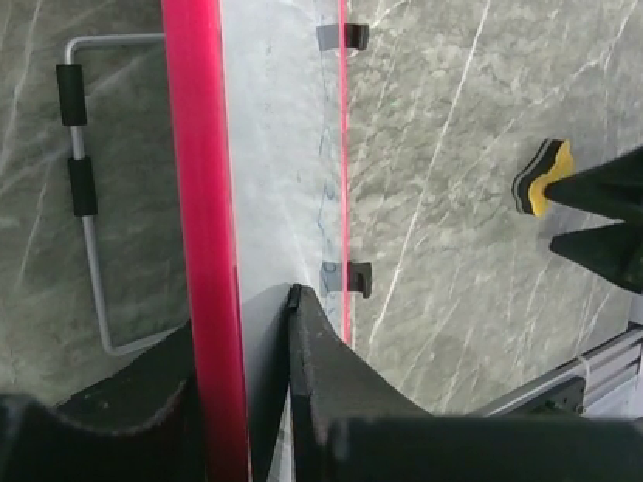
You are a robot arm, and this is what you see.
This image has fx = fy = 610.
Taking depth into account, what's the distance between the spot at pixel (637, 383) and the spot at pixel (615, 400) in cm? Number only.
6.5

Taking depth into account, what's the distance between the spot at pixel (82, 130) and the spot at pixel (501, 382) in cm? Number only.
47.4

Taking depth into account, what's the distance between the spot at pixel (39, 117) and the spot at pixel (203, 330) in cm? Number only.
20.7

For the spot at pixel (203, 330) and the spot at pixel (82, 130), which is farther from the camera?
spot at pixel (82, 130)

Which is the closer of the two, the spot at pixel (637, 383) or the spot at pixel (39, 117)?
spot at pixel (39, 117)

